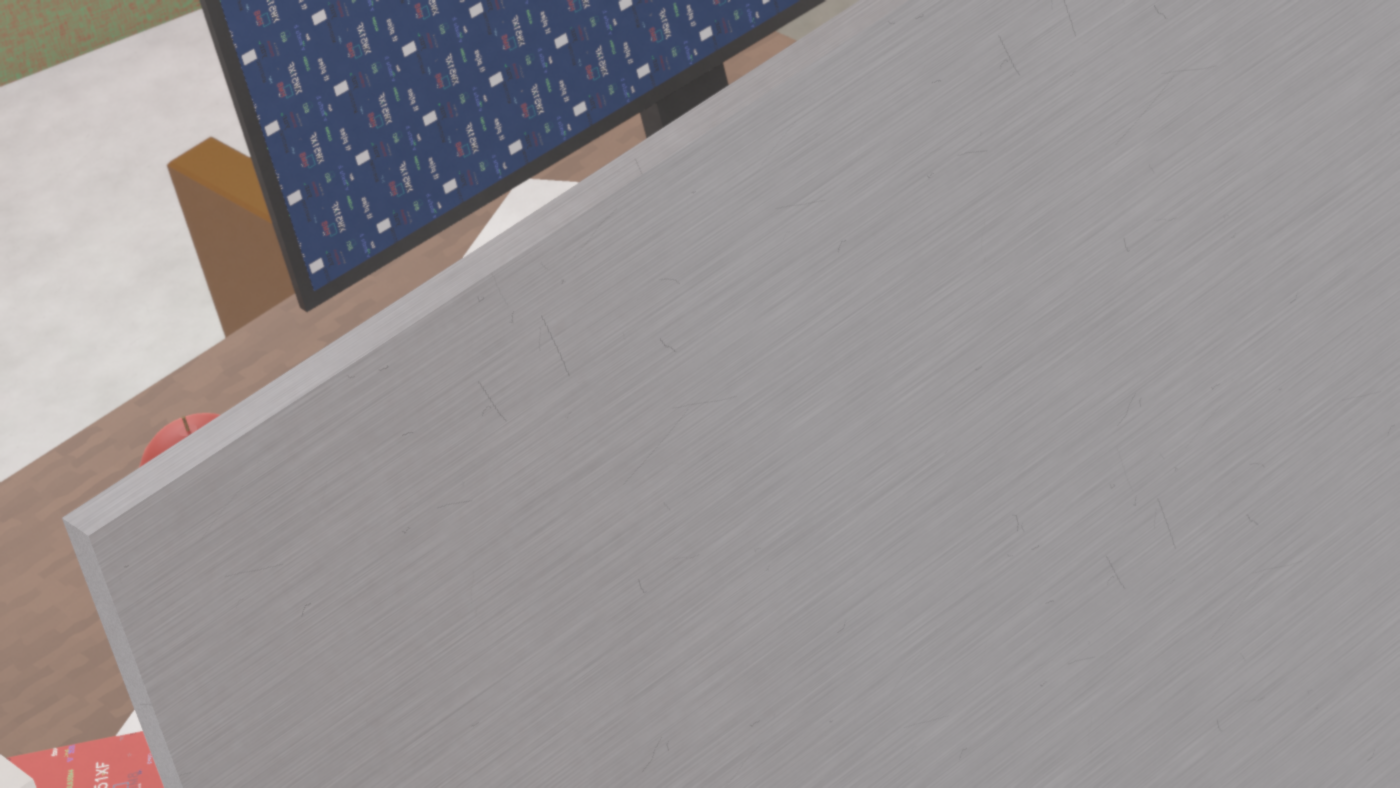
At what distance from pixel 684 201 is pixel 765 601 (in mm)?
220

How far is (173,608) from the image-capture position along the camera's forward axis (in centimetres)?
185.7

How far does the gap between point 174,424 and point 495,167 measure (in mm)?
255

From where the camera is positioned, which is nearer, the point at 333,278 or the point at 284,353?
the point at 333,278

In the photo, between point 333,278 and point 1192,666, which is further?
point 333,278

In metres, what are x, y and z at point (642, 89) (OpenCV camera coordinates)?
(-0.036, -0.193, 2.853)

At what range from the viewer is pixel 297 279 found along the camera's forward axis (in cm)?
274.4

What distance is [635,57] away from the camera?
284.0cm

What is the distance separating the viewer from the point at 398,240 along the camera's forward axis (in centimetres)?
277.9

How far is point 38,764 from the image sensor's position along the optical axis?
2.62m

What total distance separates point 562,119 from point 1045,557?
0.72m

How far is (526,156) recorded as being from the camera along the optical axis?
9.239 ft

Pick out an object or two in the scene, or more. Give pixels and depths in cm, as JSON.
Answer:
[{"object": "monitor", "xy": [448, 105], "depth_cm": 276.3}]

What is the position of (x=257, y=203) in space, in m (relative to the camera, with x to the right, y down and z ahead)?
(-0.419, -0.180, 4.270)

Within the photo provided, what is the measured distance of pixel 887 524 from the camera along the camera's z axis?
2120 millimetres

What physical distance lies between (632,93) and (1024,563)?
2.421ft

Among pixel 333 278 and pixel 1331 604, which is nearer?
pixel 1331 604

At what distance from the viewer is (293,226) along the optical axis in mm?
2726
